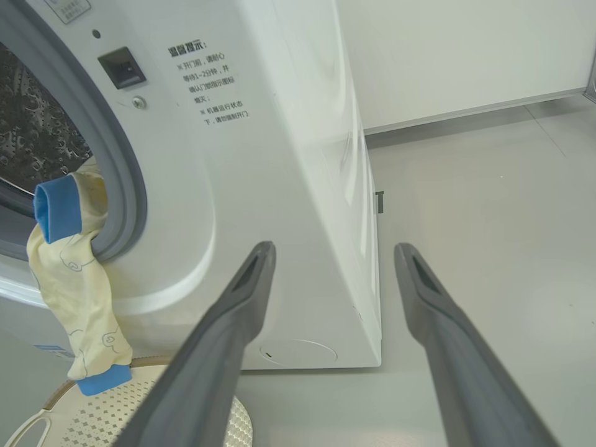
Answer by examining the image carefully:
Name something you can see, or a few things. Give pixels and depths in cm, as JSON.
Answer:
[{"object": "seal", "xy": [133, 193], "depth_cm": 25.3}]

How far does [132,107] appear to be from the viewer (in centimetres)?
20.1

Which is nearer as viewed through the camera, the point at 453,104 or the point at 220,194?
the point at 220,194

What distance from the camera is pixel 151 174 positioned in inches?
9.49

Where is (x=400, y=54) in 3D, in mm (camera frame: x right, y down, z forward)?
(220, -368, 645)

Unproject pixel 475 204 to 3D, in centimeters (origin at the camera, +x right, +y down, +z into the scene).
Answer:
(36.0, -3.9, 59.8)

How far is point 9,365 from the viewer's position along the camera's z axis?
68.0 centimetres

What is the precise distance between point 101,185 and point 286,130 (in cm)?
23.0

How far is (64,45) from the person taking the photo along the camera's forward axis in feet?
0.592

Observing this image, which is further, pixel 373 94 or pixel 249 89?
pixel 373 94

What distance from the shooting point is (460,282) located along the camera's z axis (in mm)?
496

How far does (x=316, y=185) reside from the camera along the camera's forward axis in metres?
0.217

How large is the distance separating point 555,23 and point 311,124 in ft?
2.339

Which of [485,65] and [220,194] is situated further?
[485,65]

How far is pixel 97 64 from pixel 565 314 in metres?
0.593

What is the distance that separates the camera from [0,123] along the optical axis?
1.489ft

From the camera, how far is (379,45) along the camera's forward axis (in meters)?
0.639

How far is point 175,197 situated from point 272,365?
1.016 feet
